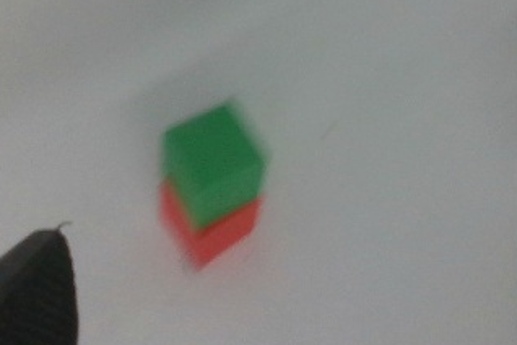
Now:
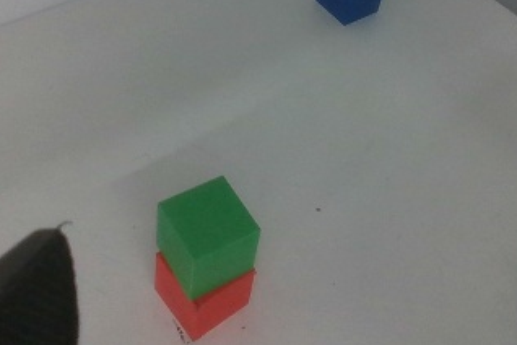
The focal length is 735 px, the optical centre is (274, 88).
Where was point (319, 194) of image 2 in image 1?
[334, 112]
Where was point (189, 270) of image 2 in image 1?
[193, 203]
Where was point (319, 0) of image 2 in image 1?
out of view
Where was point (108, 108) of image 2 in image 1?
[110, 20]
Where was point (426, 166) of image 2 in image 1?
[449, 81]
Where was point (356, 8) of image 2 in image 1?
out of view
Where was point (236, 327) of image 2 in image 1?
[246, 253]
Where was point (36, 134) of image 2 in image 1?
[35, 49]
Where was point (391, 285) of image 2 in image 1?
[408, 208]
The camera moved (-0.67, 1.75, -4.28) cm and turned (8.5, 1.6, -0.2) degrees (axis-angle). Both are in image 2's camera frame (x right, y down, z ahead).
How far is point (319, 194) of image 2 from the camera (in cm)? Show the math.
Same point in image 1: (334, 112)
Lens distortion: small
With the camera's turn undone = (334, 112) rotated by (-8.5, -1.6, 0.2) degrees = (314, 223)
Parallax in y = 223 − 194 = 29 px
Pixels from centre = 223 − 88 = 135 px
Depth = (focal length × move down − pixels from centre × move ahead) / parallax = (735 × 1.75 − 135 × (-4.28)) / 29 = (1286.25 − (-577.8)) / 29 = 1864.05 / 29 = 64.3 cm
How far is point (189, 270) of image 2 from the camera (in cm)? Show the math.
Same point in image 1: (193, 203)
Lens distortion: small
With the camera's turn undone = (193, 203) rotated by (-8.5, -1.6, 0.2) degrees = (168, 319)
Parallax in y = 319 − 270 = 49 px
Pixels from centre = 319 − 88 = 231 px
Depth = (focal length × move down − pixels from centre × move ahead) / parallax = (735 × 1.75 − 231 × (-4.28)) / 49 = (1286.25 − (-988.68)) / 49 = 2274.93 / 49 = 46.4 cm
